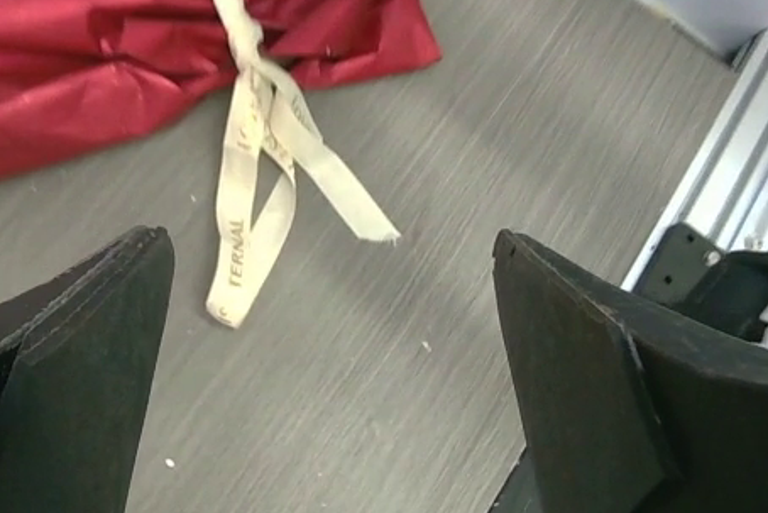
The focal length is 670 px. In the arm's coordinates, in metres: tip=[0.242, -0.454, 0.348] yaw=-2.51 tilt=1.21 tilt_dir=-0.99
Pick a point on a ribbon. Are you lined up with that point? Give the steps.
Ribbon: pixel (271, 122)
Going straight down, the gripper lands at: (265, 344)
Gap right in the picture ≈ -0.002 m
Gap up in the picture ≈ 0.149 m
Picture right, in the arm's axes = (cos(yaw), sin(yaw)) = (cos(-2.51), sin(-2.51)) = (-0.807, -0.590)
Picture up, in the arm's axes = (-sin(yaw), cos(yaw)) = (0.590, -0.807)
Move = gap right * picture right + gap up * picture up = -0.002 * (-0.807, -0.590) + 0.149 * (0.590, -0.807) = (0.090, -0.119) m
New position = tip + move = (0.242, -0.454) + (0.090, -0.119) = (0.332, -0.573) m
Distance to move = sqrt(0.090^2 + (-0.119)^2) = 0.149 m
Lined up (within 0.02 m)? 0.149 >= 0.02, so no
